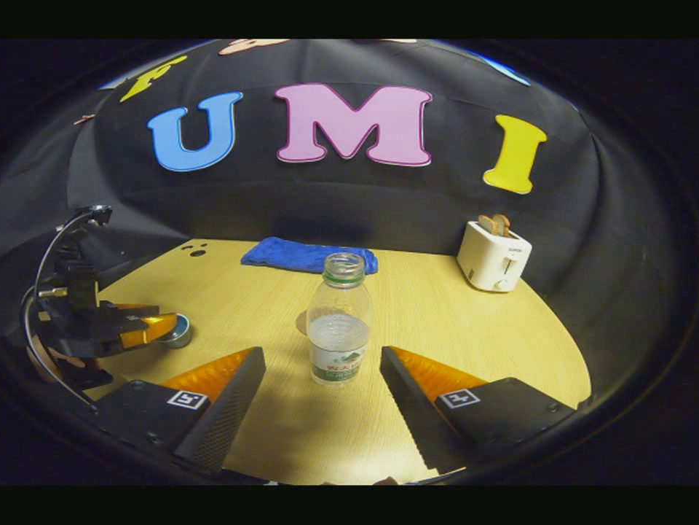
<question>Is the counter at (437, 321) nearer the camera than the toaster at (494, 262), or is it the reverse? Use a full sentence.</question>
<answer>The counter at (437, 321) and the toaster at (494, 262) differ in depth, and the closer of them is the counter.</answer>
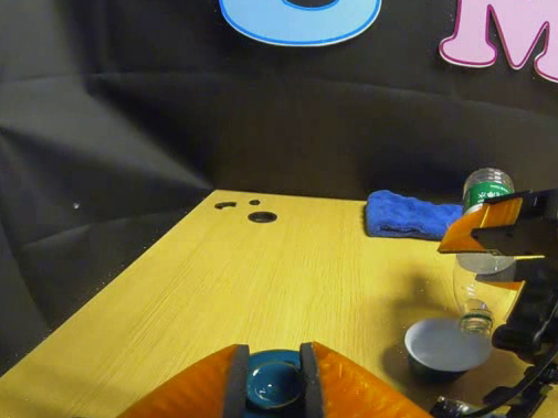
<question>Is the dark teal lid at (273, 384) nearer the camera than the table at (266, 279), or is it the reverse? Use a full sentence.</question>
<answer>The dark teal lid at (273, 384) and the table at (266, 279) differ in depth, and the closer of them is the dark teal lid.</answer>
